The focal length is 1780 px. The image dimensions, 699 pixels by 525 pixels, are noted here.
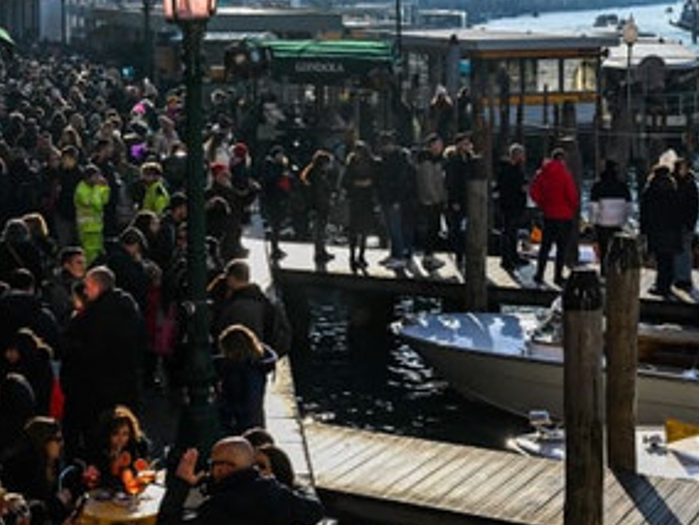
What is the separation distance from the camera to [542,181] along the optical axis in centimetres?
2034

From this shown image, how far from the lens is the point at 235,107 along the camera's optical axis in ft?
123

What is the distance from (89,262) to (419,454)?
190 inches

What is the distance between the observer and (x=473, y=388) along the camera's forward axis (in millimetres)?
18751

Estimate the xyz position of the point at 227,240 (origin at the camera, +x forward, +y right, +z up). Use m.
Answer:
(17.12, -1.16, 0.21)

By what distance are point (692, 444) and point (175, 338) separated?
425cm

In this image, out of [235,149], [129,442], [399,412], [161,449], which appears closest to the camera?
[129,442]

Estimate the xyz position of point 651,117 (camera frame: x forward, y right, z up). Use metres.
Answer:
(42.71, 7.23, 3.48)

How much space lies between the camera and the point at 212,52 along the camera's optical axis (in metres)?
47.1

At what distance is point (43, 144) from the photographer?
1983 cm

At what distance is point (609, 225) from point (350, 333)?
3648mm

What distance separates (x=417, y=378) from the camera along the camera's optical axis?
2085 centimetres

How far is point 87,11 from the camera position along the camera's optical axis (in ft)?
231

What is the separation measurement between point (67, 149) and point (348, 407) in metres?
4.15

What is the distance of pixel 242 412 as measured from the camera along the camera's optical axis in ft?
36.0

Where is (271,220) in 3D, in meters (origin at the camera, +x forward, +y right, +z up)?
(22.44, -0.97, 0.52)

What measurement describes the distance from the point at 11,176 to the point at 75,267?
244 inches

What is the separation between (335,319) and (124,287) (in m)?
10.7

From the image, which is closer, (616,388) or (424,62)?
(616,388)

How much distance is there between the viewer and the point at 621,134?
36167mm

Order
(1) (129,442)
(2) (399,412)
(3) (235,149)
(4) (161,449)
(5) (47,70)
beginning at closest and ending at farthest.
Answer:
(1) (129,442)
(4) (161,449)
(2) (399,412)
(3) (235,149)
(5) (47,70)

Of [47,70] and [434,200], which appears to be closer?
[434,200]

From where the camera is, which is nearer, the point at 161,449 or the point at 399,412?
the point at 161,449
